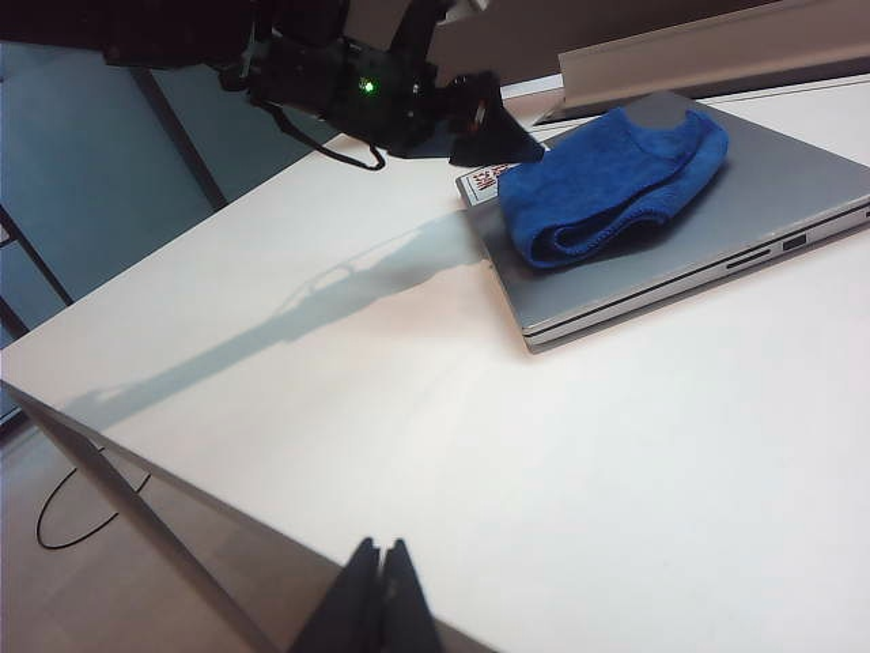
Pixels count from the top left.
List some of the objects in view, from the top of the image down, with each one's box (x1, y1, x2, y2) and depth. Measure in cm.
- gray laptop: [458, 93, 870, 351]; 38.2 cm
- blue cloth: [499, 109, 729, 268]; 44.8 cm

